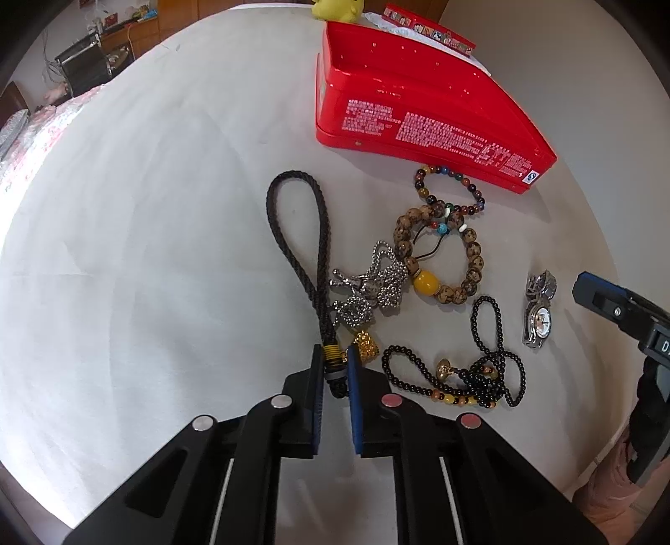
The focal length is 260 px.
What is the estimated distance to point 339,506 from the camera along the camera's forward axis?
0.318ft

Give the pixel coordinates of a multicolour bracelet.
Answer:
[457, 176]

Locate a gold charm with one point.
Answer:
(366, 343)

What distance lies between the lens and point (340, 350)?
0.421 ft

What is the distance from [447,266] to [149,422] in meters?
0.204

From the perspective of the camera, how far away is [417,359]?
0.133 m

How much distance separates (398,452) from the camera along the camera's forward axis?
2.43 inches

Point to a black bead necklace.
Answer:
(490,376)

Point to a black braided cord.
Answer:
[294,234]

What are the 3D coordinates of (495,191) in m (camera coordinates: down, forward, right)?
(-0.097, 0.213, 0.165)

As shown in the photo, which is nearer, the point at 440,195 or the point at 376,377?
the point at 376,377

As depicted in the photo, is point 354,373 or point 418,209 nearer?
point 354,373

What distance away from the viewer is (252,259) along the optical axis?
13.7cm

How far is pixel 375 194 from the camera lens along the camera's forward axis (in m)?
0.173

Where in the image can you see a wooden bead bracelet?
(472, 267)

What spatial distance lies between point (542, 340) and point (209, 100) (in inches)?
14.63

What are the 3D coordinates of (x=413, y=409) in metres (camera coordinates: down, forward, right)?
(0.040, 0.074, 0.026)

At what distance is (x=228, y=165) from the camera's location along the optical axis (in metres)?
0.158

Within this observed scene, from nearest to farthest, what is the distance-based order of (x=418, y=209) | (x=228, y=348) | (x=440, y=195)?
(x=228, y=348) → (x=418, y=209) → (x=440, y=195)

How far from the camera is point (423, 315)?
0.146m

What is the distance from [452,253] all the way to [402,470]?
5.92 inches

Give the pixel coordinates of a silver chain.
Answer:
(377, 285)
